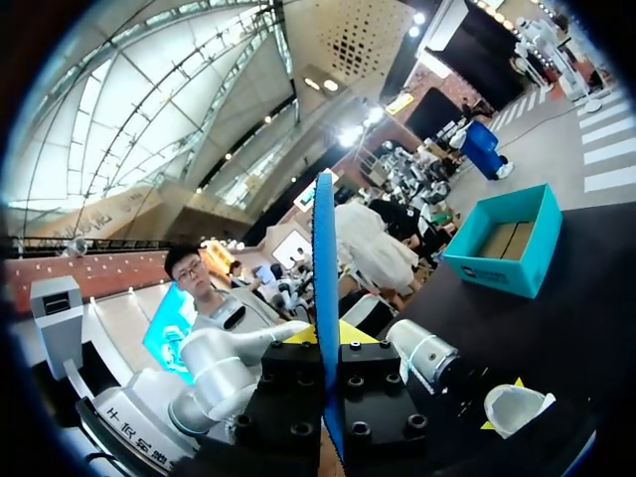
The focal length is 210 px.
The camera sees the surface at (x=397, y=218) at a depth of 1.9m.
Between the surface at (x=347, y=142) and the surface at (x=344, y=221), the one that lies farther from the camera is the surface at (x=347, y=142).
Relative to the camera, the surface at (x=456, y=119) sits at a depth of 4.7m.
